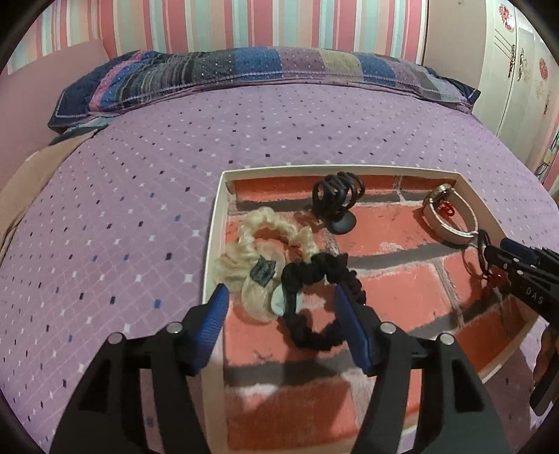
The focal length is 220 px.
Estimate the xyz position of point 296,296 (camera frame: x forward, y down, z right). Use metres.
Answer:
(0.141, 0.046, 0.011)

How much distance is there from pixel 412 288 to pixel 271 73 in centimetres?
77.8

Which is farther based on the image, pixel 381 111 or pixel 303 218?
pixel 381 111

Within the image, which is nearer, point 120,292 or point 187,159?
point 120,292

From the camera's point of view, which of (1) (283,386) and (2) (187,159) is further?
(2) (187,159)

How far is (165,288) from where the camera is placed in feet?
0.535

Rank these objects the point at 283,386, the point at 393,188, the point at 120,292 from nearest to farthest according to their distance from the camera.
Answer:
the point at 283,386 → the point at 120,292 → the point at 393,188

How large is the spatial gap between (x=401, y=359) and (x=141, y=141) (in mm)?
517

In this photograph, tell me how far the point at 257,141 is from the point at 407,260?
0.890 ft

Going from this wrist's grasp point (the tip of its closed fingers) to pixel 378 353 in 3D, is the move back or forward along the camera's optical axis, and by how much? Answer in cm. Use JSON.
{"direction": "back", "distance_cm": 6.7}

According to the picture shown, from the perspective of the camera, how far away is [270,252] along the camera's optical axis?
0.160 meters

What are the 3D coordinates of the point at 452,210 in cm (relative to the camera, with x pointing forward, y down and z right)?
(21.1, -2.4, 22.3)

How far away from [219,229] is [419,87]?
1.085m

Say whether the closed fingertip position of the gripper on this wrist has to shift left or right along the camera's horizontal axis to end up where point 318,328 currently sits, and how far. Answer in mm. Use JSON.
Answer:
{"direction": "right", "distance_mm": 28}

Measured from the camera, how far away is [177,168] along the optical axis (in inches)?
11.27

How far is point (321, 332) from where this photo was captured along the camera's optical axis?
14.1cm

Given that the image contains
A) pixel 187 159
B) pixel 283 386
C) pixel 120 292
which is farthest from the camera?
pixel 187 159

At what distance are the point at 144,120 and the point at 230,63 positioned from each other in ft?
1.267

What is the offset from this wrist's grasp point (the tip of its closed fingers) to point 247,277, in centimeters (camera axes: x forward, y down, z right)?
(1.7, -0.1, -2.2)

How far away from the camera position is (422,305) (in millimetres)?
148

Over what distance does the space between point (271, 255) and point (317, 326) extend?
0.209 feet

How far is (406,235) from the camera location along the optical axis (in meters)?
0.199

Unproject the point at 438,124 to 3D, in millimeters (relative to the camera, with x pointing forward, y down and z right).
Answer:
(481, -331, 502)

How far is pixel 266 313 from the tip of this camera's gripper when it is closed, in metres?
0.026

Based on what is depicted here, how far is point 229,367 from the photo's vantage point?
12.4 cm

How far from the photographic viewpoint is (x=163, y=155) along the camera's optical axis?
0.318 metres

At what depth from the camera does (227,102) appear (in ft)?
1.648
